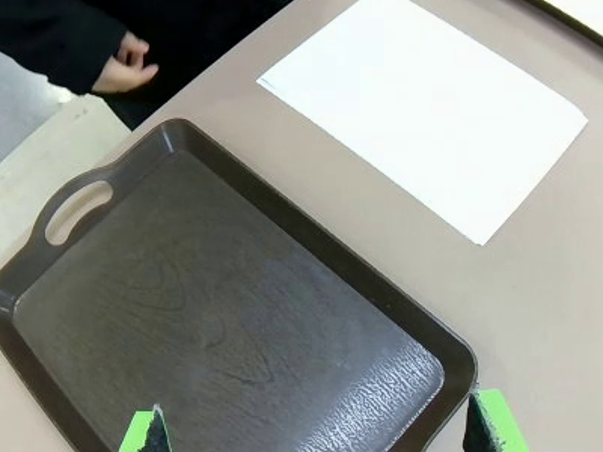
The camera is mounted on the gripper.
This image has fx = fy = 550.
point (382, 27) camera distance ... 61.4 centimetres
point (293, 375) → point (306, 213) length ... 14.4 centimetres
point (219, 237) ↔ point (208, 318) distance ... 7.9 centimetres
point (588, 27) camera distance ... 56.6 centimetres
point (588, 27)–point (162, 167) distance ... 52.2 centimetres
